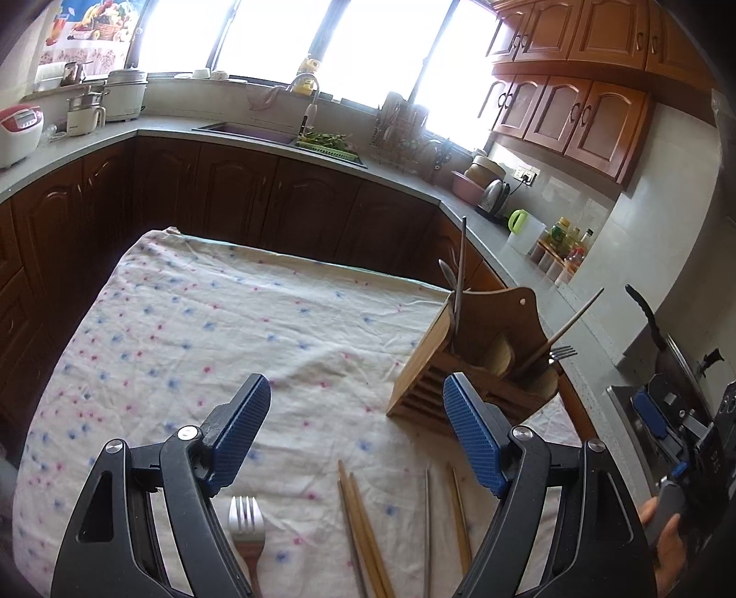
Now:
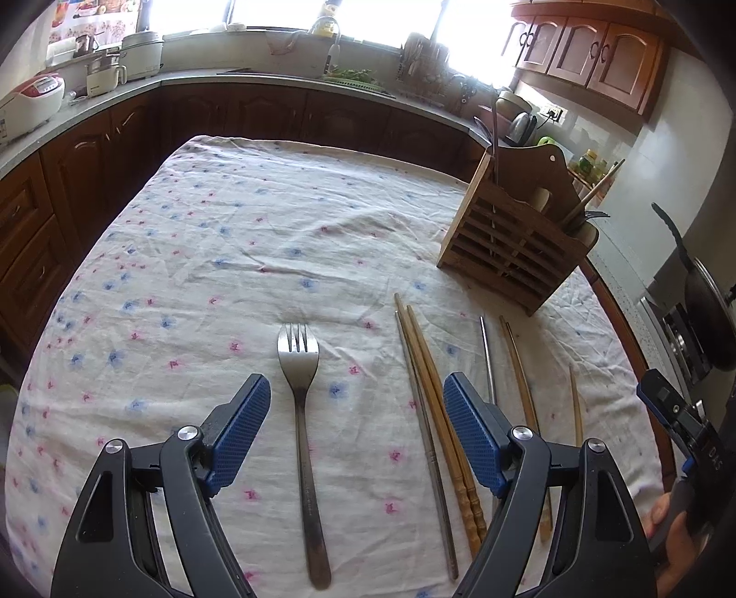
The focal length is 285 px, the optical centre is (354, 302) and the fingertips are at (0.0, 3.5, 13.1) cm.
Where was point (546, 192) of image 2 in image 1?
[509, 349]
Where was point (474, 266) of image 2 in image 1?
[425, 417]
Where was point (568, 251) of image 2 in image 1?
[525, 405]
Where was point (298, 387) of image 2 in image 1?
[249, 555]
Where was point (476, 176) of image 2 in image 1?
[433, 332]
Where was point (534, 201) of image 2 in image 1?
[492, 359]
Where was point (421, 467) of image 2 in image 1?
out of view
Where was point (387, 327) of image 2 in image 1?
[329, 496]
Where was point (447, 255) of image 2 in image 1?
[397, 407]
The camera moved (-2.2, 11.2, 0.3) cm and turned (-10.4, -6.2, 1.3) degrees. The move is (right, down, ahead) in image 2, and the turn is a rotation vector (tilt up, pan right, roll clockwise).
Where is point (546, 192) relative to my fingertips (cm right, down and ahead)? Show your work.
In image 1: (509, 349)
Lens distortion: too large to triangulate
Estimated depth ~ 22.3 cm
Right of the camera ~ 19.5 cm
Down from the camera ~ -11.1 cm
Offset = (right, down, depth) - fingertips = (19.5, -11.1, 22.3) - (0.0, 3.5, 13.1) = (19.5, -14.6, 9.2) cm
Would the fingertips close on that exact spot? no
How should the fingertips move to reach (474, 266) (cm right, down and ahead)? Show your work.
In image 1: (425, 417)
Lens distortion: too large to triangulate
Estimated depth ~ 29.5 cm
Right of the camera ~ 13.4 cm
Down from the camera ~ -4.0 cm
Offset = (right, down, depth) - fingertips = (13.4, -4.0, 29.5) - (0.0, 3.5, 13.1) = (13.4, -7.5, 16.4) cm
Would the fingertips close on that exact spot? no
